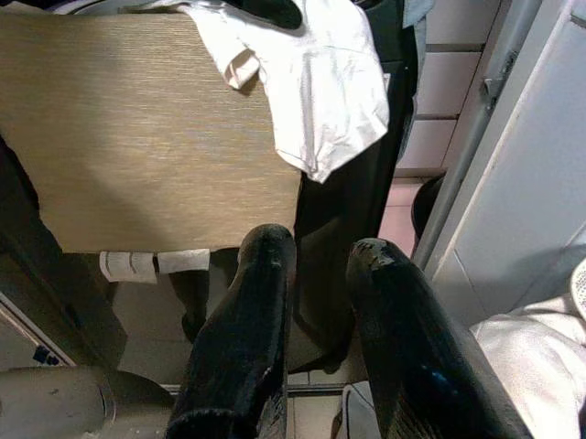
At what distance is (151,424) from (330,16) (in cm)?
49.4

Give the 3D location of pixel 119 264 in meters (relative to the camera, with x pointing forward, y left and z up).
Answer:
(0.521, 0.243, -0.072)

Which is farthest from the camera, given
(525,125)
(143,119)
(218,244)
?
(218,244)

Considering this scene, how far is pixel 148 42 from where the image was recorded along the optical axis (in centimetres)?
33.2

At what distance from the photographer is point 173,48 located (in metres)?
0.335

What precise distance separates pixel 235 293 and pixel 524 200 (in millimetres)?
311

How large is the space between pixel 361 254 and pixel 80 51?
14.16 inches

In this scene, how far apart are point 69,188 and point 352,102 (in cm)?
33.6

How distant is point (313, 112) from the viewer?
0.354 m

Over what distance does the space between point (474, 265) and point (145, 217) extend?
0.378m

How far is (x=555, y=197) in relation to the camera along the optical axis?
27.1 cm

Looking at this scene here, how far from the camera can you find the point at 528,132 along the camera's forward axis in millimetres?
301

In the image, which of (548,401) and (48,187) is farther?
(48,187)

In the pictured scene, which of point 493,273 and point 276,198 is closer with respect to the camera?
point 493,273

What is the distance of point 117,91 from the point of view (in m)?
0.358

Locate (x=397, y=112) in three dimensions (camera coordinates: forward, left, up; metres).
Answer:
(0.382, -0.109, 0.105)

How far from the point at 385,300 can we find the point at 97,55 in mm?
370

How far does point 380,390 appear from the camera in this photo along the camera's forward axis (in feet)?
0.246

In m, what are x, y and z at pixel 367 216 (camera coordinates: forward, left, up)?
(0.483, -0.098, -0.003)

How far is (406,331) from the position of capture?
2.52 inches

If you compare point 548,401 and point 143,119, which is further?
point 143,119

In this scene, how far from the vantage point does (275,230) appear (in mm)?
94

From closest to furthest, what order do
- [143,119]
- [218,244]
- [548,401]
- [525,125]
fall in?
1. [548,401]
2. [525,125]
3. [143,119]
4. [218,244]
